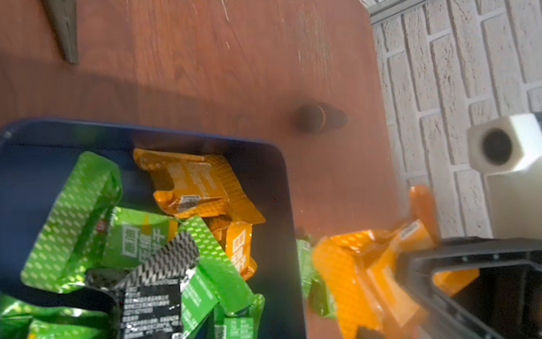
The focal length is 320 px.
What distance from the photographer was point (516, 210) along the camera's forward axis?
0.646ft

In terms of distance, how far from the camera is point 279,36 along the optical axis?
391 mm

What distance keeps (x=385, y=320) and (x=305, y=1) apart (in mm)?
430

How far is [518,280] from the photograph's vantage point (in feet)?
0.555

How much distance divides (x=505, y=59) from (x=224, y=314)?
718mm

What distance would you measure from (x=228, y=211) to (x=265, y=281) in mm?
70

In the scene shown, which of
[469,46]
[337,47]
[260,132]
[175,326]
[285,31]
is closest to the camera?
[175,326]

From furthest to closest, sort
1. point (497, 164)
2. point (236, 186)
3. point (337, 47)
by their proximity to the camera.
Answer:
point (337, 47) → point (236, 186) → point (497, 164)

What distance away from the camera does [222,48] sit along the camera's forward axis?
30.1 cm

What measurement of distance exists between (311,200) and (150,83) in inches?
9.02

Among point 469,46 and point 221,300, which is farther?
point 469,46

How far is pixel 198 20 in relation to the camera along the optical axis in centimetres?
28.2

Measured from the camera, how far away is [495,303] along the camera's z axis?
17.4 cm

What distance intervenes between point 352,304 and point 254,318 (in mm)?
111

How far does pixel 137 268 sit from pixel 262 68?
246mm

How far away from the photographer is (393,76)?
0.758 metres

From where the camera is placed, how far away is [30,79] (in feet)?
0.558

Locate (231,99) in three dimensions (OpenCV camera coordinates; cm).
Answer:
(-3.8, -6.3, 30.2)

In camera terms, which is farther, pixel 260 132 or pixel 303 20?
pixel 303 20

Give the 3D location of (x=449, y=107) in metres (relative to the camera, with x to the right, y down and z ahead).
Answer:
(0.387, -0.128, 0.699)

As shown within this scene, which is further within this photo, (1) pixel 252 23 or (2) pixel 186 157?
(1) pixel 252 23

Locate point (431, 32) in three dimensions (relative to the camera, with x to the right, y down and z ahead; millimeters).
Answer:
(359, -290, 718)

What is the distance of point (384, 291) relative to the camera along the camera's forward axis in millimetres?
161
